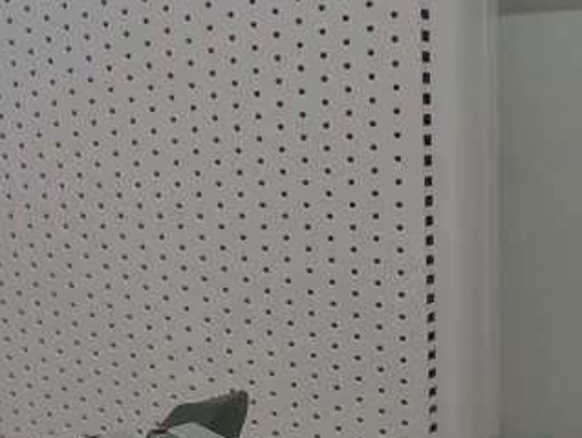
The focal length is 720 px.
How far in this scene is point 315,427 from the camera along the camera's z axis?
1.761ft

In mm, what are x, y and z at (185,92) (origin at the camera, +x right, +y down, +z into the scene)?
(-76, -92, 544)

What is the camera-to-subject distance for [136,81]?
56.0 centimetres

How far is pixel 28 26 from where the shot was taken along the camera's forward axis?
59.0cm

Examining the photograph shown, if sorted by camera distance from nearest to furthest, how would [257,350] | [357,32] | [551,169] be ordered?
[357,32] < [257,350] < [551,169]

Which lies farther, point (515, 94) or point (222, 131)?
point (515, 94)

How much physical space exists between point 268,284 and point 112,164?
0.509 ft

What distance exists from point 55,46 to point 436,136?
0.994 feet

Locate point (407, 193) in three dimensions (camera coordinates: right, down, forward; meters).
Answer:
(0.080, -0.017, 0.492)

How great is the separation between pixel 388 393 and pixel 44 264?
0.989ft

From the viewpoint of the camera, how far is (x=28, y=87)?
59.8cm

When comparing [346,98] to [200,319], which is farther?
[200,319]

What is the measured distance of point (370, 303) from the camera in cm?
50.8

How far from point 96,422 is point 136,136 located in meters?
0.243

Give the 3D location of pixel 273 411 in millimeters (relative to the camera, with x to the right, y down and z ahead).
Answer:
(-13, 146, 551)

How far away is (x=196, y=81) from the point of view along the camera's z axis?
1.771ft

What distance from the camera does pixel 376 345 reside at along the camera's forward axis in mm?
510

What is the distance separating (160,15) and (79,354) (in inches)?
11.02

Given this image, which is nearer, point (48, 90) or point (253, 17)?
point (253, 17)

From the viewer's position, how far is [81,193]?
23.33 inches

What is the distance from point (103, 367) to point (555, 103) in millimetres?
670

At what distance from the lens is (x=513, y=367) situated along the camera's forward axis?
1.003 meters

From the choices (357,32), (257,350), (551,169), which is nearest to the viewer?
(357,32)
